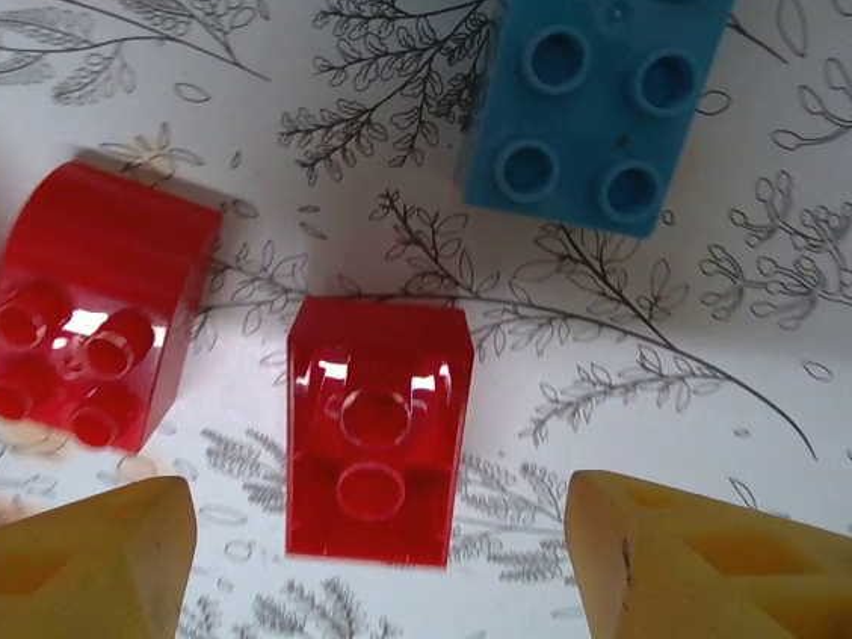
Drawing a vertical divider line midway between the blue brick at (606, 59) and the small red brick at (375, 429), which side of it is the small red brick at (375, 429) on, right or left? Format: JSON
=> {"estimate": "left"}
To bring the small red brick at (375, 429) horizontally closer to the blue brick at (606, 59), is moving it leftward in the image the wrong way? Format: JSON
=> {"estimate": "yes"}
